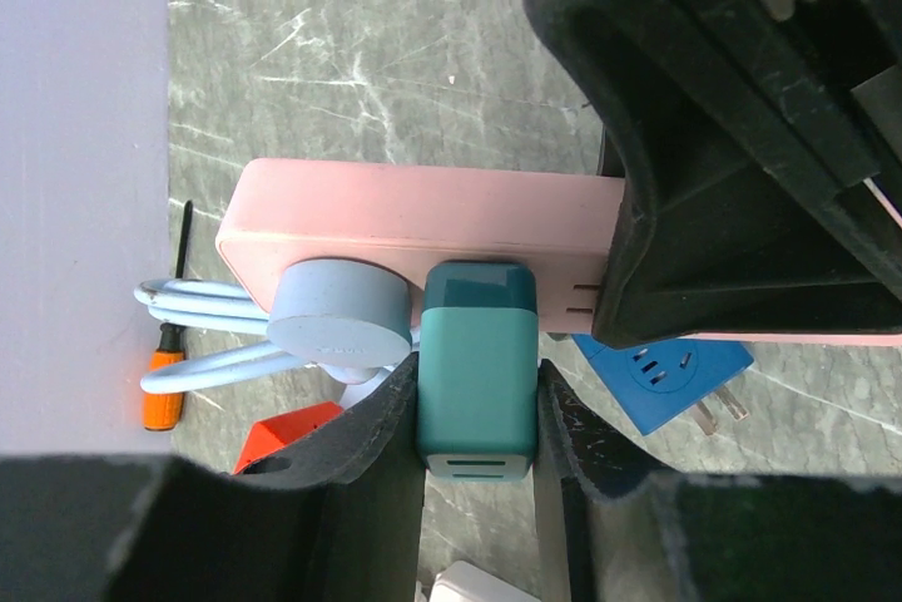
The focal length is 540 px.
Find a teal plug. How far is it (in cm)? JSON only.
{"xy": [477, 358], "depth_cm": 11.7}
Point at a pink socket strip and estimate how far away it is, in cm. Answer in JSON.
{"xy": [401, 218], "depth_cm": 13.0}
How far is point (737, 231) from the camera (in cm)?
10.2
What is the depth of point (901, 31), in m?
0.053
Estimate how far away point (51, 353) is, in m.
0.380
